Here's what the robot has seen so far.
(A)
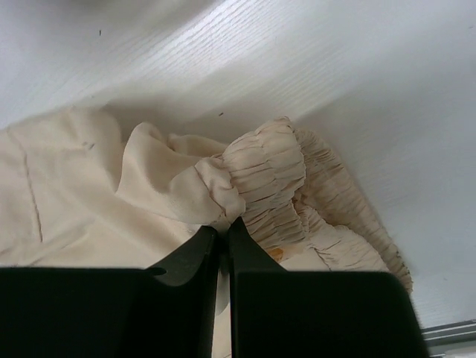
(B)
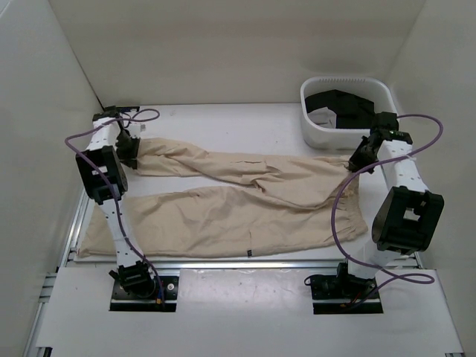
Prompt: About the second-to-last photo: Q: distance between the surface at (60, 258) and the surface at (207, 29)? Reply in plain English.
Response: About 26.4 centimeters, straight-line.

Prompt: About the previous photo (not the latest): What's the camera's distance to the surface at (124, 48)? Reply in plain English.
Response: I'd estimate 23.1 centimeters.

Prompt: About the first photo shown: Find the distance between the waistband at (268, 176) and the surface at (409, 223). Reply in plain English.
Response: I'd say 17.3 centimeters.

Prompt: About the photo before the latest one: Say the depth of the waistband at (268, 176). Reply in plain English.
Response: Maybe 14.9 centimeters.

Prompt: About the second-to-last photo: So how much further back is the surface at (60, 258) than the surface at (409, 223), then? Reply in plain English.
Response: That's about 4.7 centimeters.

